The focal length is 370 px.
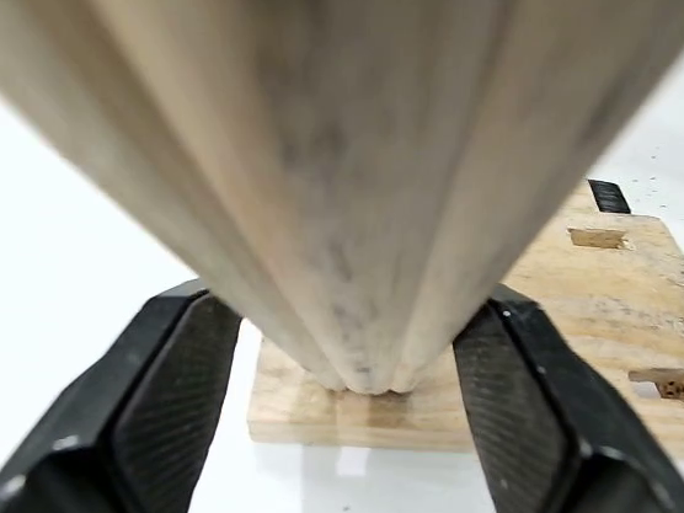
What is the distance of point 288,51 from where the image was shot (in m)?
0.028

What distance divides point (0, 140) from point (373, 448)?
13.84 inches

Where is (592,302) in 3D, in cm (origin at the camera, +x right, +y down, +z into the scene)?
(9.3, 1.7, 13.6)

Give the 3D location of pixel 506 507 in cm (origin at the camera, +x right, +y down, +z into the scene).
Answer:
(2.8, 4.3, 6.3)

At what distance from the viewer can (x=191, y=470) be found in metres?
0.065

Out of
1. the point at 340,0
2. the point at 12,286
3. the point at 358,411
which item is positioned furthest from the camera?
the point at 12,286

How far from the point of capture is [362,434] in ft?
0.357

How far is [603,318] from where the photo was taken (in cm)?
13.1

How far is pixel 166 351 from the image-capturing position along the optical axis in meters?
0.061

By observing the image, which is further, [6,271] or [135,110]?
[6,271]

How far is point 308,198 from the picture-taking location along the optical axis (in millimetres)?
39

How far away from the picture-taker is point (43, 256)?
0.750 feet

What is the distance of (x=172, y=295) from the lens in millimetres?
72

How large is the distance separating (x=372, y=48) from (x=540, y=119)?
1.7cm

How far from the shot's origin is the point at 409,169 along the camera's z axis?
0.036 meters

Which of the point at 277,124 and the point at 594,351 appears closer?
the point at 277,124

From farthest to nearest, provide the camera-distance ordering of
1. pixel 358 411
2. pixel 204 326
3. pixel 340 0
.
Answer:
1. pixel 358 411
2. pixel 204 326
3. pixel 340 0

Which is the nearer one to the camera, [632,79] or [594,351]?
[632,79]

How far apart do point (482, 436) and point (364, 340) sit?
0.030 meters

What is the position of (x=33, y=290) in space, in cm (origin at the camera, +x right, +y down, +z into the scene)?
(-17.2, 1.9, 21.3)

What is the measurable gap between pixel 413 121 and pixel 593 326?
132 mm
